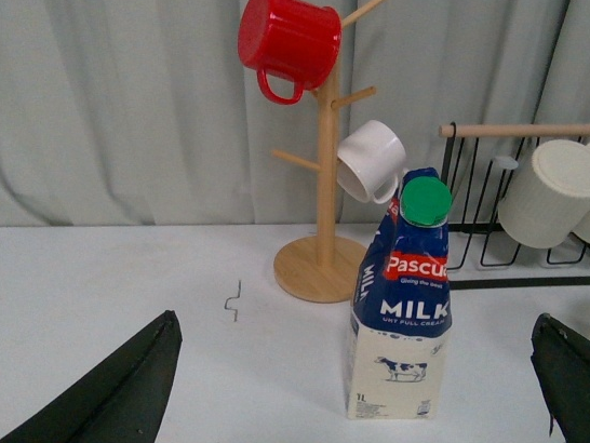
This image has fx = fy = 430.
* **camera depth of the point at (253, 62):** 0.369 m.
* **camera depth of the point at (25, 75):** 0.495 m.
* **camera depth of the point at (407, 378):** 0.323 m.
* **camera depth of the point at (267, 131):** 0.531 m.
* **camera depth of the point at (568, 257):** 0.541 m.
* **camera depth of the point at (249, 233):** 0.618 m.
